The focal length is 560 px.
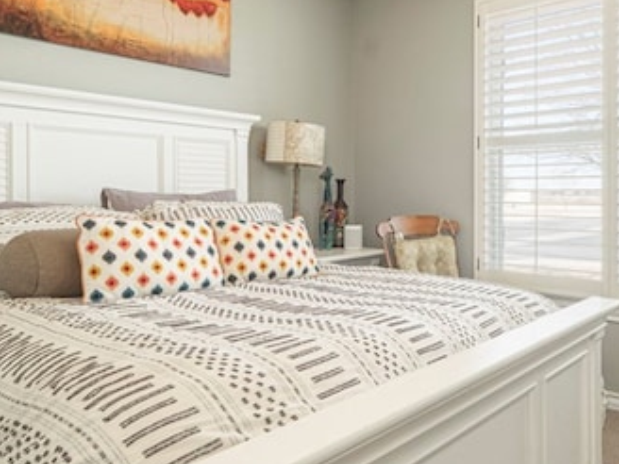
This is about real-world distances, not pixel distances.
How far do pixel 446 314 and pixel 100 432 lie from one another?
0.91m

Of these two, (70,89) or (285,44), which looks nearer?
(70,89)

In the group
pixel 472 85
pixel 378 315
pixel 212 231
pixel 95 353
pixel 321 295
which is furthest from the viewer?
pixel 472 85

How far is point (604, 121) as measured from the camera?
2.76m

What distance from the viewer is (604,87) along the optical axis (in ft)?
9.01

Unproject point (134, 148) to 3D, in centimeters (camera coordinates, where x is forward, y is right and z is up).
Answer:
(305, -85, 43)

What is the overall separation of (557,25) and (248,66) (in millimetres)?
1881

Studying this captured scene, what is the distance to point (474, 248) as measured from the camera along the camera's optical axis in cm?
345

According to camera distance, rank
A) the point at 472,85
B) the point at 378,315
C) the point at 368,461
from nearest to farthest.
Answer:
the point at 368,461, the point at 378,315, the point at 472,85

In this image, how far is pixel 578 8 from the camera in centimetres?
285

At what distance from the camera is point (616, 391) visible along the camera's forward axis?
2834 mm

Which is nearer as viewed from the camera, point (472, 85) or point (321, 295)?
point (321, 295)

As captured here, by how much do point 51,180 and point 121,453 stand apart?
2.11 metres

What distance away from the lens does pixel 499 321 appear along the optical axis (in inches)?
64.2

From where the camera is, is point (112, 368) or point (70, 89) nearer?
point (112, 368)

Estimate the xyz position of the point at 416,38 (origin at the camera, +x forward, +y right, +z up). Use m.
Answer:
(3.72, 0.73, 1.33)

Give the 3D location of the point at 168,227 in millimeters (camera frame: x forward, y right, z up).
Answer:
(2121, -472, 23)

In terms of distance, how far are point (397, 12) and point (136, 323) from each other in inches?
121

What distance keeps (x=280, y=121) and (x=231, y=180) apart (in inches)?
21.2

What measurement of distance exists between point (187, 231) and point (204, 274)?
174 mm

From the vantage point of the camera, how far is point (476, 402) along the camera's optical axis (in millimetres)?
1276

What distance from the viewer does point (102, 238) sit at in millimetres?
1950

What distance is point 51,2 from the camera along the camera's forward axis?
285 cm
